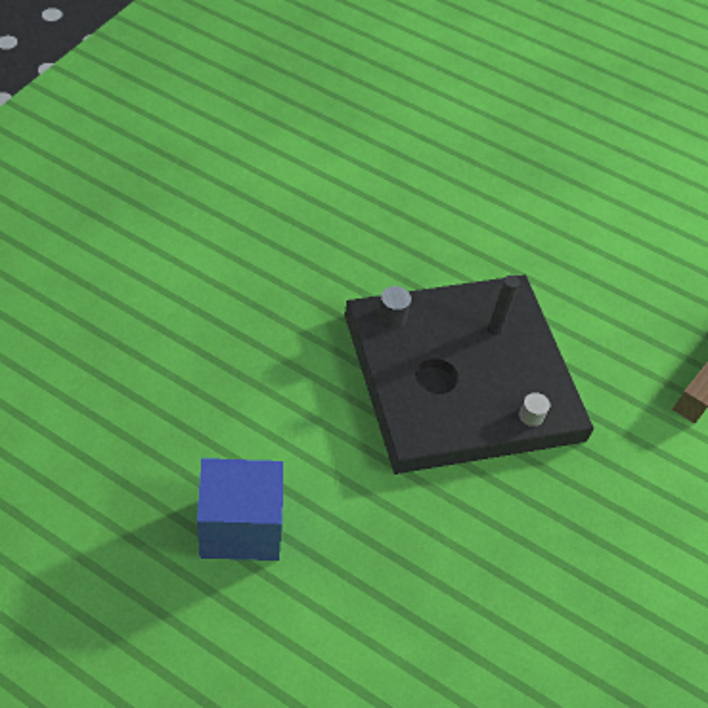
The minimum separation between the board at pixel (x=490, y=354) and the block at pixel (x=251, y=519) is 5 cm.
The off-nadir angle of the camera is 37 degrees.
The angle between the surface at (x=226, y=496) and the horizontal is 0 degrees.
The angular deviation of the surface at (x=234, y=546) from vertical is 0 degrees.
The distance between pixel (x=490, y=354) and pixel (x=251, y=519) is 13 cm.
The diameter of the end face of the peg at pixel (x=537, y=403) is 1 cm.
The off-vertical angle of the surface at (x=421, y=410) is 90 degrees.
